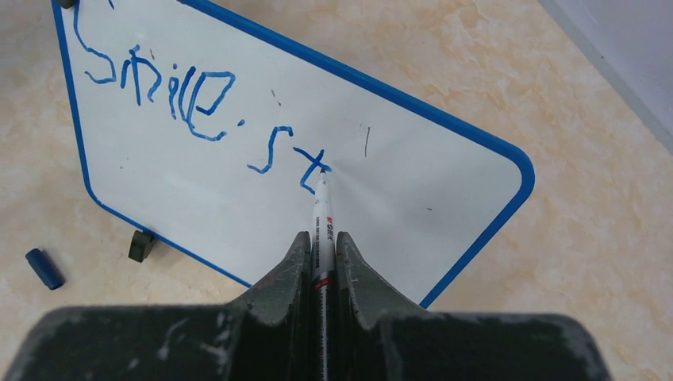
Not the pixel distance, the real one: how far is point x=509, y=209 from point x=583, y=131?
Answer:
I get 26.1 cm.
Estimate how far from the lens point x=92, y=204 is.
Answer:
Approximately 33.7 cm.
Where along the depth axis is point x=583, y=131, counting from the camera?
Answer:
37.0 cm from the camera.
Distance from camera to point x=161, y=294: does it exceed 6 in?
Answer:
yes
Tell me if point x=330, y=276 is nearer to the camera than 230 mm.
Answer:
yes
